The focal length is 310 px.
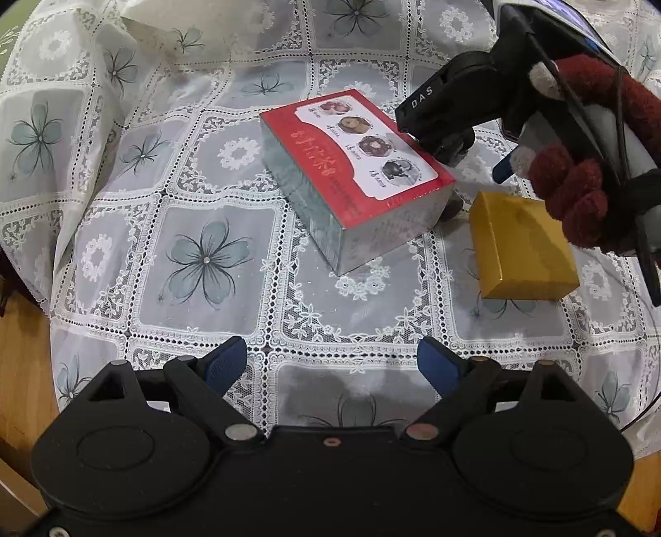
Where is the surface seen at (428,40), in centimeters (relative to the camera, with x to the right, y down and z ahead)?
(11.5, -27.3, 28.0)

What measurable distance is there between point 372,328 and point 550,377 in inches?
5.79

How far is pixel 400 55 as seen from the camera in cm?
31.8

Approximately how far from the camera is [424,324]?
0.213m

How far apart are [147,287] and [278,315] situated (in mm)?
115

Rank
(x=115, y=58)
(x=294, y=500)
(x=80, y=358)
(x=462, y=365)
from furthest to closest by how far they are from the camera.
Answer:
(x=115, y=58)
(x=80, y=358)
(x=462, y=365)
(x=294, y=500)

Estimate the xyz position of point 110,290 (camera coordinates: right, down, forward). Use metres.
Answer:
(-0.193, 0.018, 0.217)

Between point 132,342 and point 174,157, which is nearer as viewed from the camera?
point 132,342

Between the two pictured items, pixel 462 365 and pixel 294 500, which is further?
pixel 462 365

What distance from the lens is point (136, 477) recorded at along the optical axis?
1.49 inches

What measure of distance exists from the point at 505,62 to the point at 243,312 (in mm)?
234

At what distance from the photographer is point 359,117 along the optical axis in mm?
230

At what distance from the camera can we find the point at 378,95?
0.349m

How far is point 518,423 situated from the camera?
0.053m

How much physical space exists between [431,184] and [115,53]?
419 mm

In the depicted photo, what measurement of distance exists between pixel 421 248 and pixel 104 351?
281 millimetres

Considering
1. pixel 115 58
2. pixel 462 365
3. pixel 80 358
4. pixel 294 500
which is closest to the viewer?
pixel 294 500

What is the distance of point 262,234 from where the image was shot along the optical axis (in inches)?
9.71

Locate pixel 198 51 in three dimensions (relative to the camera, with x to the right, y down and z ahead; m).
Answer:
(-0.188, -0.306, 0.322)

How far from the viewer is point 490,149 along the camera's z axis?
307mm

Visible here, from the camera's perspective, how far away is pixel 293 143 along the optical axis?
210 mm

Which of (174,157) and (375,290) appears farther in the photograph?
(174,157)

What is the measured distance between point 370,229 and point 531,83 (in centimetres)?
13.6
